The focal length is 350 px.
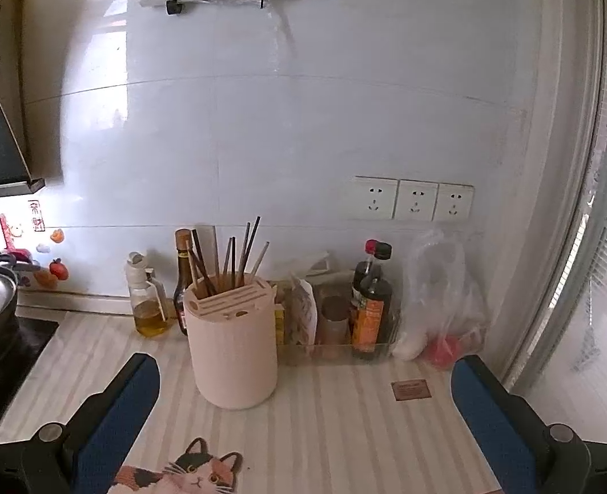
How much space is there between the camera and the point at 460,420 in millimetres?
520

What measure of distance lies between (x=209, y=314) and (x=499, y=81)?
0.653m

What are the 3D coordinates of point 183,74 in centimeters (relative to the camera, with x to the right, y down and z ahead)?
(-20.6, -29.5, 53.0)

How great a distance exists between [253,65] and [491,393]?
0.582 metres

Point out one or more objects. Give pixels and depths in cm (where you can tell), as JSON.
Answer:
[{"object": "chopsticks", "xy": [229, 257]}, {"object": "holder", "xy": [231, 347], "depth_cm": 47.9}]

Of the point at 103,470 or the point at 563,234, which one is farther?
the point at 563,234

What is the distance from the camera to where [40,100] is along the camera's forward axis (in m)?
0.511

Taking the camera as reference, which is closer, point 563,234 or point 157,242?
point 563,234

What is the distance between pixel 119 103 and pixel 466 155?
0.657 meters

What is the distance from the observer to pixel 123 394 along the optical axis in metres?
0.083

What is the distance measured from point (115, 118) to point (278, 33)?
1.073ft

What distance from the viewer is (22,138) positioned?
20.68 inches

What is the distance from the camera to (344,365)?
0.646 meters

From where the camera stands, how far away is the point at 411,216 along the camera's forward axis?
0.669 meters

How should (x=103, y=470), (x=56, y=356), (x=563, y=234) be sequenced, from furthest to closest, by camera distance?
1. (x=56, y=356)
2. (x=563, y=234)
3. (x=103, y=470)

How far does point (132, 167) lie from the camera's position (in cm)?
59.9

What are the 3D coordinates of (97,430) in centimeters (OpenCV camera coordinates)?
(-5.1, 4.5, 6.8)

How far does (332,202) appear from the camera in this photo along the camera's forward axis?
653 millimetres
